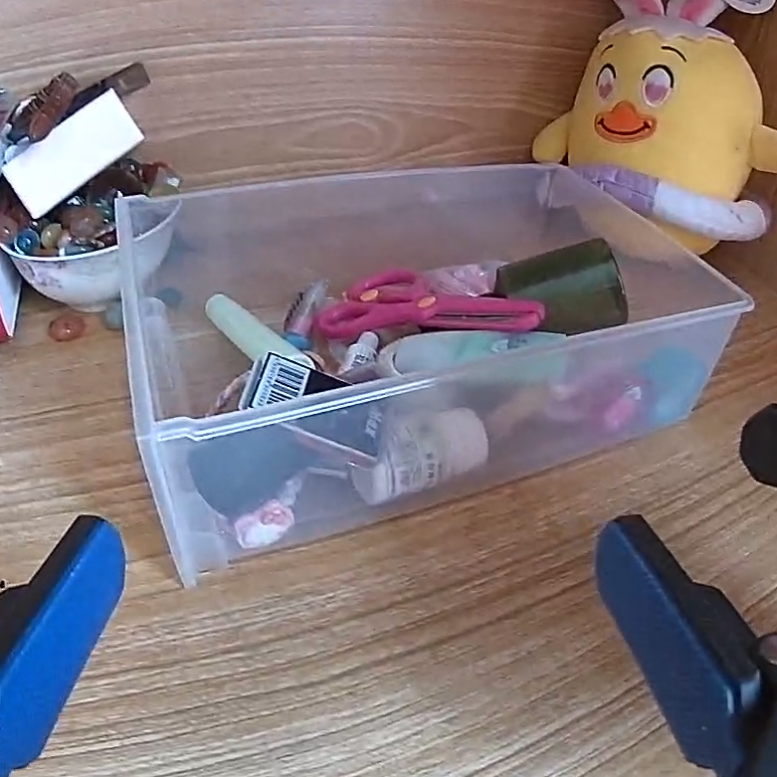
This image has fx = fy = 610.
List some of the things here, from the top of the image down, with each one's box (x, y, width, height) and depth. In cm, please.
- white box: [3, 91, 140, 127]; 27.1 cm
- clear plastic bin: [116, 164, 636, 421]; 19.4 cm
- white bowl: [2, 206, 176, 106]; 29.3 cm
- pink scissors: [314, 271, 230, 70]; 30.1 cm

